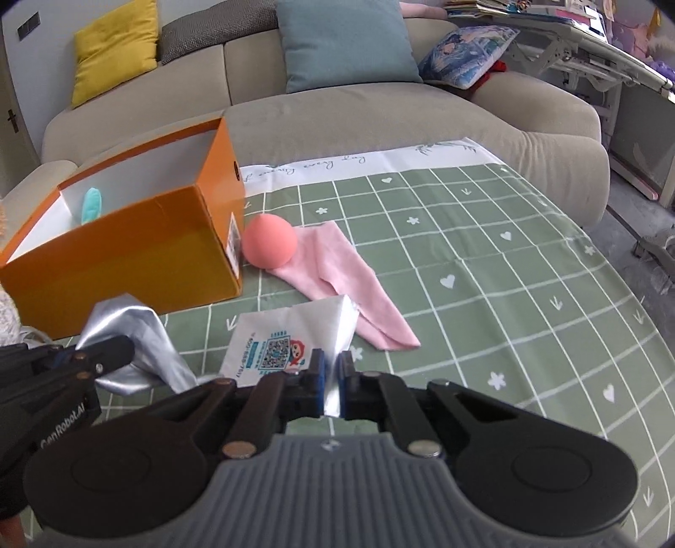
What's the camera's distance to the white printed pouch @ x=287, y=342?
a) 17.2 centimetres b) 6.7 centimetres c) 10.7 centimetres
a) 17.2 centimetres
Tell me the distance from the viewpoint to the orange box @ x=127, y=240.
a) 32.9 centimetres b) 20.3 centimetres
b) 20.3 centimetres
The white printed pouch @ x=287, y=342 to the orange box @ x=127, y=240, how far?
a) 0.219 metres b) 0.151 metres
b) 0.151 metres
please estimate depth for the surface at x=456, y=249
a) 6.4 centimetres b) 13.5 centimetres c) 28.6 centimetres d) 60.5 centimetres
c) 28.6 centimetres
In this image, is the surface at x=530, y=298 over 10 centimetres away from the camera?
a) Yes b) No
a) Yes
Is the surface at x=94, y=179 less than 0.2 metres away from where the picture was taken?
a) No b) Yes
a) No
